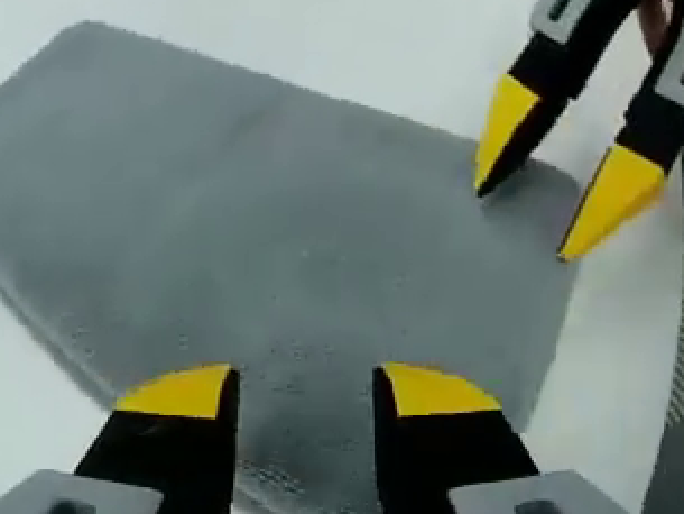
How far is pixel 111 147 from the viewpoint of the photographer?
24.9 cm

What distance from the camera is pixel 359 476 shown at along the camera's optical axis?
0.499 feet

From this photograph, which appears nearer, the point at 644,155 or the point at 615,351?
the point at 644,155

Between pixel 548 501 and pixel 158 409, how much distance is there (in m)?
0.076

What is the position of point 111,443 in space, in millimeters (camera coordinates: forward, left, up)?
(79, 43, -38)

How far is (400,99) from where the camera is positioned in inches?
10.90

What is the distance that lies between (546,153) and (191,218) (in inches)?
7.67

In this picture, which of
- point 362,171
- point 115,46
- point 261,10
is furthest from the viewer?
point 261,10

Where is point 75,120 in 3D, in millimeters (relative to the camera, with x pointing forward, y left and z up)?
(264, 173, 81)

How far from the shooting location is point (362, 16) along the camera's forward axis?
0.344 m

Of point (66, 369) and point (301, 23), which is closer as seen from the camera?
point (66, 369)

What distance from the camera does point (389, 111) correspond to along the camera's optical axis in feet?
0.890

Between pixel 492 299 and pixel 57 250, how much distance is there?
0.667ft

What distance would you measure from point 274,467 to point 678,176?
268 millimetres

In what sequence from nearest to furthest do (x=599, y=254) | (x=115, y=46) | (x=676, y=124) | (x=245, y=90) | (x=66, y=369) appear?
(x=676, y=124) < (x=66, y=369) < (x=599, y=254) < (x=245, y=90) < (x=115, y=46)

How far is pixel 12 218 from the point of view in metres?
0.215

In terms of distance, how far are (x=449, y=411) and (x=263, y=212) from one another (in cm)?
14.9

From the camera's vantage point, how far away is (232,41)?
12.71 inches

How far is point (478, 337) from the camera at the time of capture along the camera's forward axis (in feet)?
0.603

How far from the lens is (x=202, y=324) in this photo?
18.8 cm

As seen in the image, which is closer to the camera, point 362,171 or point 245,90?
point 362,171

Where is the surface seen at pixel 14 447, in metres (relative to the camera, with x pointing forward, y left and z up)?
(0.149, 0.128, -0.086)

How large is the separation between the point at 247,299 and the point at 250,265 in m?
0.017
